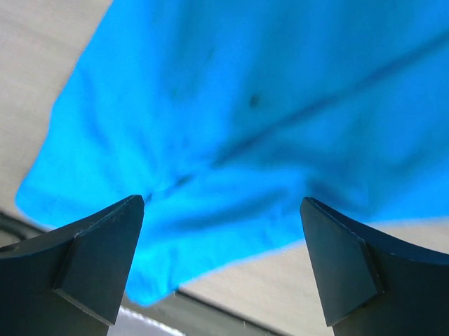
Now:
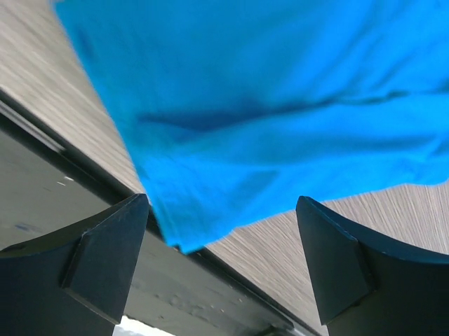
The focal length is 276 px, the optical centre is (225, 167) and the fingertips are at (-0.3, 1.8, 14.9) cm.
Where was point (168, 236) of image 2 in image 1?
[131, 293]
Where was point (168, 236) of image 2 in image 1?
[131, 292]
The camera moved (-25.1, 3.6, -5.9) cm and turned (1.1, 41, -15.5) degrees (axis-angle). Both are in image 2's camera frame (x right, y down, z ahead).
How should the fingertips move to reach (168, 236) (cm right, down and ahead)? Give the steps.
Same point in image 1: (131, 293)
Lens distortion: small
With the camera's turn undone = (131, 293) rotated by (-1.1, -41, 15.5) degrees = (-345, 326)
Disparity in x = -345 - 168 = -513 px
Pixels from centre = -345 - 225 = -570 px
Depth = (focal length · move right - pixels from centre · move ahead) / disparity = (276 · (-25.1) - (-570) · (-5.9)) / (-513) = (-6927.6 - 3363) / (-513) = -10290.6 / (-513) = 20.1 cm
Right of the camera = (x - centre x) · depth / focal length = (168 - 225) · 20.1 / 276 = -4.2 cm
Down from the camera = (y - centre y) · depth / focal length = (236 - 167) · 20.1 / 276 = 5.0 cm
From the fingertips = (right, down, depth) - fingertips = (-4.2, 5.0, 20.1) - (-0.3, 1.8, 14.9) = (-3.9, 3.2, 5.2) cm
Between the fingers? no
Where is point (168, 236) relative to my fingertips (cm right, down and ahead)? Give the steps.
Same point in image 1: (131, 292)
Lens distortion: small
With the camera's turn undone = (131, 292) rotated by (-1.1, -41, 15.5) degrees = (-344, 324)
Disparity in x = -344 - 168 = -512 px
Pixels from centre = -344 - 225 = -569 px
Depth = (focal length · move right - pixels from centre · move ahead) / disparity = (276 · (-25.1) - (-569) · (-5.9)) / (-512) = (-6927.6 - 3357.1) / (-512) = -10284.7 / (-512) = 20.1 cm
Right of the camera = (x - centre x) · depth / focal length = (168 - 225) · 20.1 / 276 = -4.2 cm
Down from the camera = (y - centre y) · depth / focal length = (236 - 167) · 20.1 / 276 = 5.0 cm
From the fingertips = (right, down, depth) - fingertips = (-4.2, 5.0, 20.1) - (-0.3, 1.8, 14.9) = (-3.9, 3.2, 5.2) cm
Between the fingers? no
